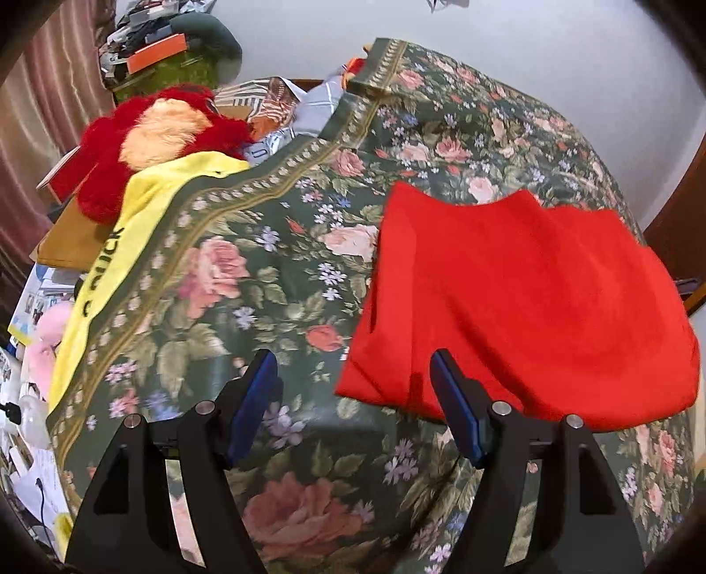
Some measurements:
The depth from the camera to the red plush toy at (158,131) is 10 inches.
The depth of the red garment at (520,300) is 7 inches.
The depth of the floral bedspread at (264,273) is 7 inches.
